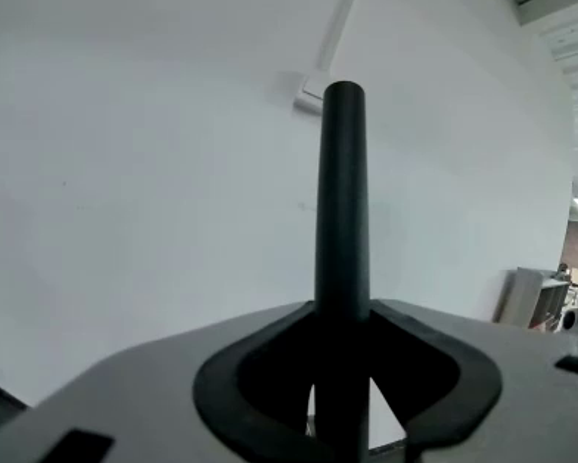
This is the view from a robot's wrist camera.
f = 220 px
**How far does the point at (180, 272) lie from the point of view of this shot (cm)?**
Maybe 51.0cm.

**Determine whether the black vacuum nozzle near (342, 196) or the point at (450, 242) is closer to the camera.**
Looks like the black vacuum nozzle near (342, 196).

**The point at (391, 74) closer than 90cm to the lens? Return a boolean.**
True

**Less than 20cm from the camera: is that where the point at (387, 211) is? Return a boolean.**
False

**Depth reading at the point at (193, 27) (cm)?**
It's 40.0cm away.

**For this image, is the camera closer to the point at (162, 130) or not, when compared with the point at (192, 289)? Return a boolean.**
True

